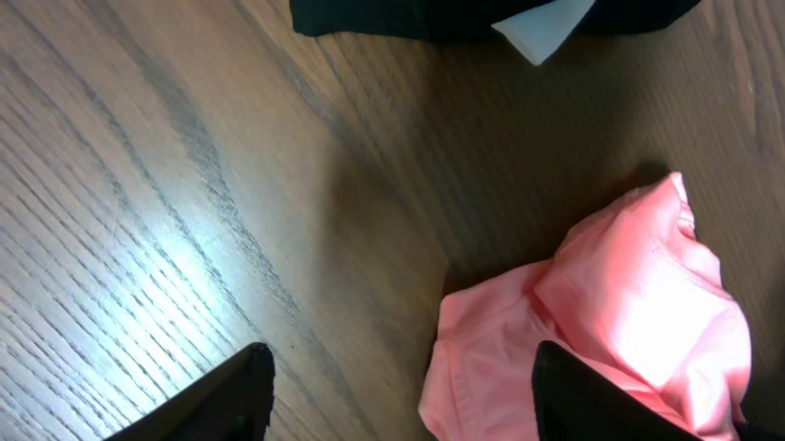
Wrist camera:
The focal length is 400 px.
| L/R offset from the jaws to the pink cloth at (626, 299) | 105 millimetres right |
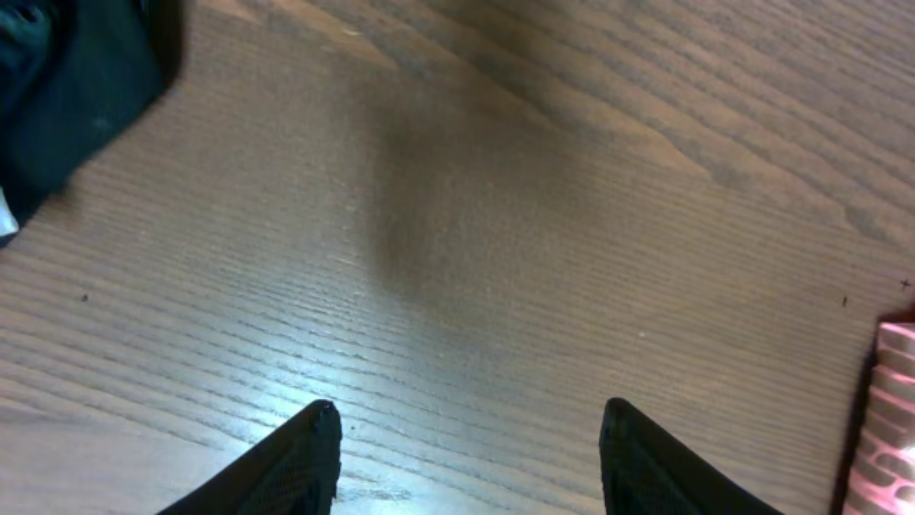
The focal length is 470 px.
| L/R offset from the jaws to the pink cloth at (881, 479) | 217 millimetres right |
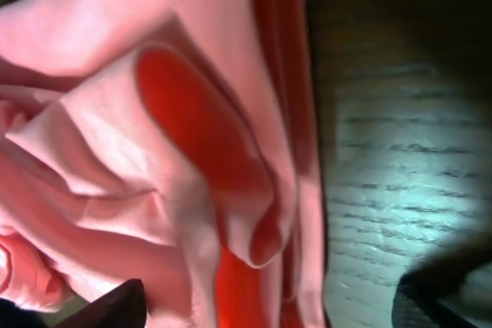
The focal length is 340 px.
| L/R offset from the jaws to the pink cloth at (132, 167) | 39 millimetres left |
